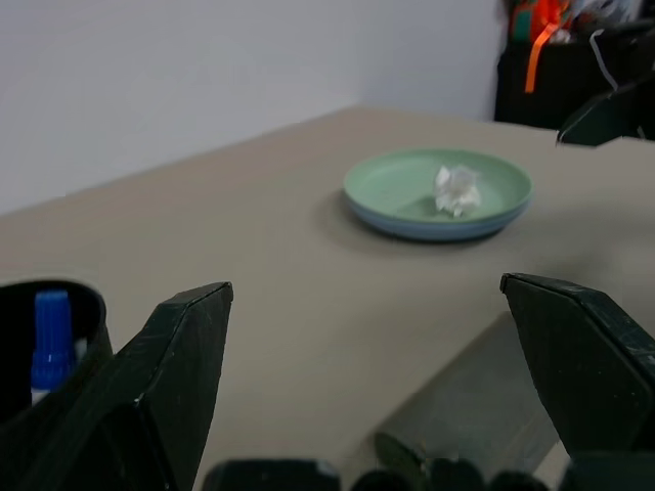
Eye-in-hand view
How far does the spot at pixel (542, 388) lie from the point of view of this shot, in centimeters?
8

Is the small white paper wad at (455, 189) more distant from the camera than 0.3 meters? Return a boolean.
true

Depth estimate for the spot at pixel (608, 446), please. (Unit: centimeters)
7

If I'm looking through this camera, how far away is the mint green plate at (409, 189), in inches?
17

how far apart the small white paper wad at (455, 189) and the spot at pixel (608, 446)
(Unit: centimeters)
35

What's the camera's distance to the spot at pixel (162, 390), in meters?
0.06

